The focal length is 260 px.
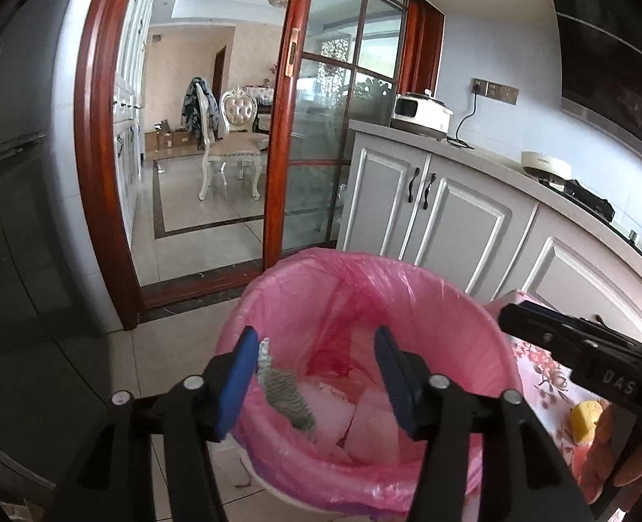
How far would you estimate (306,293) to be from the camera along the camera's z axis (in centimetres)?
26.7

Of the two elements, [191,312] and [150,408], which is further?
[191,312]

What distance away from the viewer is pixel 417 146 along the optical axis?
75.8 centimetres

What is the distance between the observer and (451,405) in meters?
0.062

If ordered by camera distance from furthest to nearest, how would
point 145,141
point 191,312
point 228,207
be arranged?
point 145,141
point 228,207
point 191,312

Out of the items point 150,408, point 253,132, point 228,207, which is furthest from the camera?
point 253,132

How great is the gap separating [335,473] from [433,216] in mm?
823

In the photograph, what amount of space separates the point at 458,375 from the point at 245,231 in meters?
1.654

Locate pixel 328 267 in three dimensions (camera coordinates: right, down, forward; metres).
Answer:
(0.008, 0.007, 0.273)

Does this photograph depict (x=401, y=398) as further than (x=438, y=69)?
No

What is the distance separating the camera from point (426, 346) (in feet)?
0.895

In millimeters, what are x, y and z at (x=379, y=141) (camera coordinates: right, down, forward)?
(219, -450, 901)

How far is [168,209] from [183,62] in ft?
12.472

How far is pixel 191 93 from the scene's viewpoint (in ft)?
5.455

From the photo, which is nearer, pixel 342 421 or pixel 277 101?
pixel 342 421

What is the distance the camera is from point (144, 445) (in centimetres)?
5.1

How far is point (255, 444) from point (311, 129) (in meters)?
1.181

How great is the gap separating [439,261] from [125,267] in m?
1.171

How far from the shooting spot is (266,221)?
1.167m

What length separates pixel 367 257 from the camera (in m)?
0.286

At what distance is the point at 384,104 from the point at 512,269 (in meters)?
1.071

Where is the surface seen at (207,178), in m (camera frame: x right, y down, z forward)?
(-0.983, -0.728, 2.060)

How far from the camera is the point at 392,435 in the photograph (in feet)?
0.854
